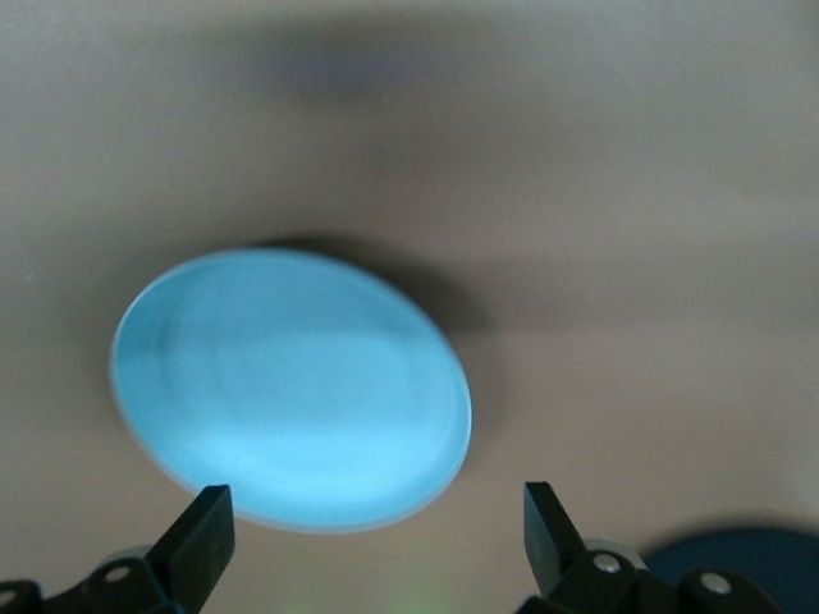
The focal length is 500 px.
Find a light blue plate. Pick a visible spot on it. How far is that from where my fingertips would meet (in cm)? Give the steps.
Where the fingertips would meet: at (380, 489), depth ≈ 16.4 cm
Light blue plate: at (277, 376), depth ≈ 28.6 cm
Forward = object depth - fingertip depth = 28.6 - 16.4 = 12.2 cm
Right of the fingertips ≈ -6.8 cm
Down from the fingertips ≈ -2.1 cm
Straight-line distance = sqrt(forward^2 + right^2 + down^2) = sqrt(12.2^2 + (-6.8)^2 + (-2.1)^2) = 14.1 cm
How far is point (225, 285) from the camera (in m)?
0.256
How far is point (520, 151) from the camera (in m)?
0.218
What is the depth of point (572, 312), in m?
0.257
